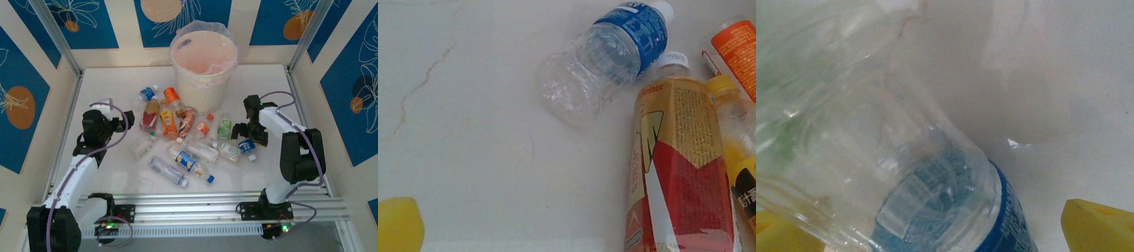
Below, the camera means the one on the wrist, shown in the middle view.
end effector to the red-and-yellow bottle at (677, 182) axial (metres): 0.112
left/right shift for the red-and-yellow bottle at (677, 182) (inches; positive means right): 1.9
